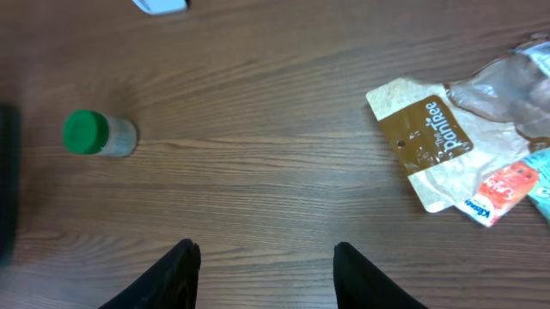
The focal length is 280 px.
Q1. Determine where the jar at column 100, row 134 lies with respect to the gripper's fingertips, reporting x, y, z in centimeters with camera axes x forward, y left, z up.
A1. (30.6, 24.9, 6.2)

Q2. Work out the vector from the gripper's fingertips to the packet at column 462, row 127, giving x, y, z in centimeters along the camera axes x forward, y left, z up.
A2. (17.8, -18.8, 6.0)

